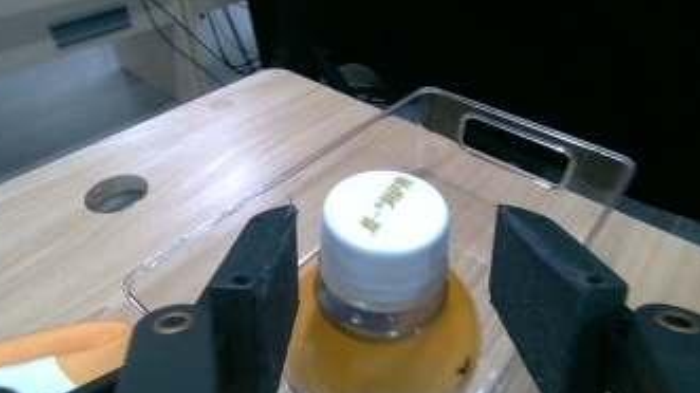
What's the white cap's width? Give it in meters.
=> 0.025 m.
